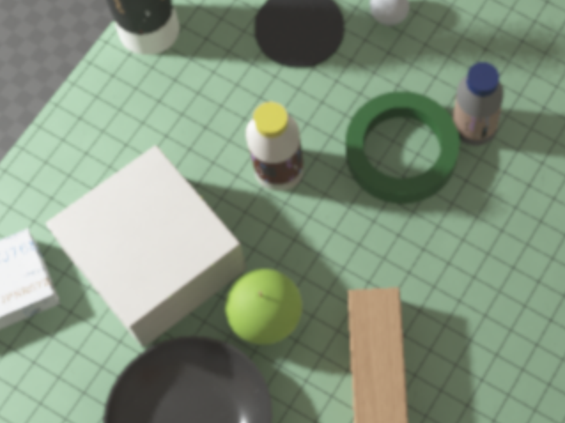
How far away does the block near (378, 367) sit from the point where this was shot?
A) 112.3 centimeters
B) 72.6 centimeters
A) 112.3 centimeters
Between the block near (378, 367) and the bottle near (479, 105), what's the distance?
A) 25.9 centimeters
B) 50.5 centimeters
C) 13.3 centimeters
A) 25.9 centimeters
Is the gap between the camera and the bottle near (479, 105) smaller than 210 centimeters?
A) Yes
B) No
A) Yes
Tell me if the surface at (461, 94) is nearer to the camera than 300 centimeters.
A) Yes
B) No
A) Yes
